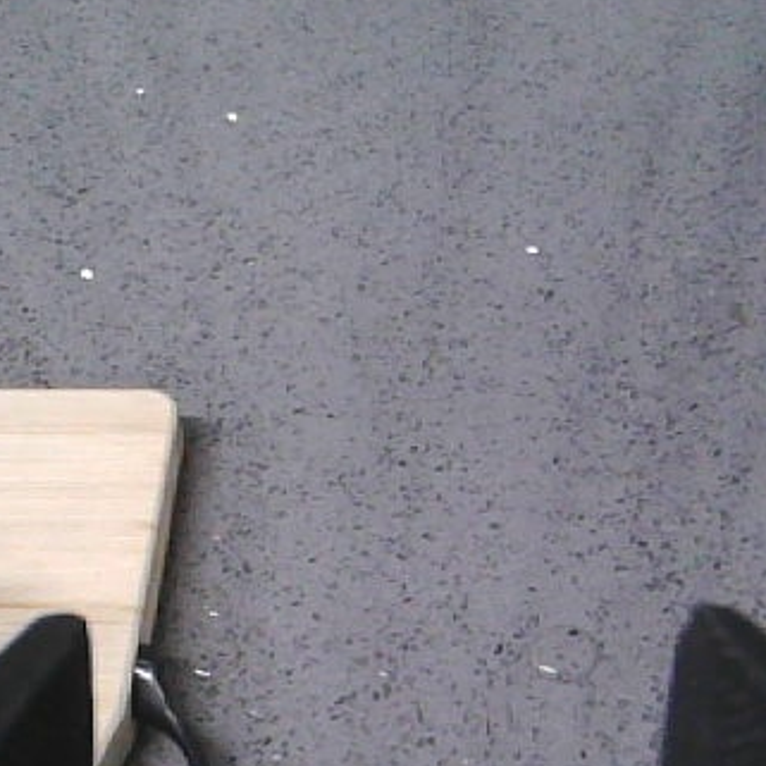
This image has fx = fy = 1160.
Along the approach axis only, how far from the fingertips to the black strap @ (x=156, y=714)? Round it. 13 cm
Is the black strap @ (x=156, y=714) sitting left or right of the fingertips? left
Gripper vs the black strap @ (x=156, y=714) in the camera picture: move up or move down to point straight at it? down
